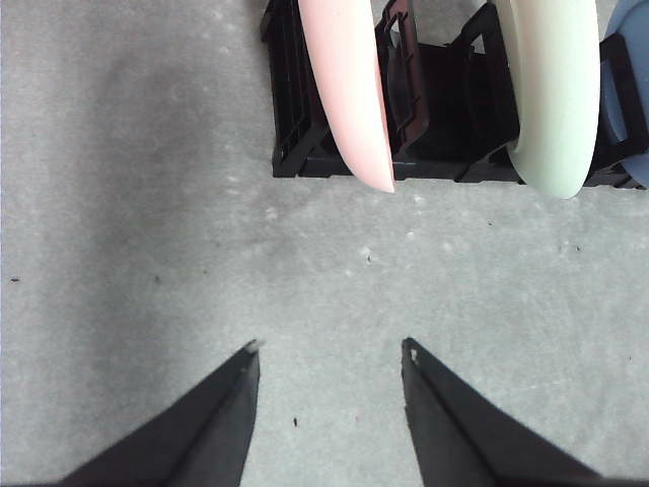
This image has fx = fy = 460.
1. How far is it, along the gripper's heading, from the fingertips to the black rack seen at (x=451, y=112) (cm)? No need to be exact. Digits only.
29
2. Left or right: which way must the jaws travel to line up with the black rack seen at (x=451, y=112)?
right
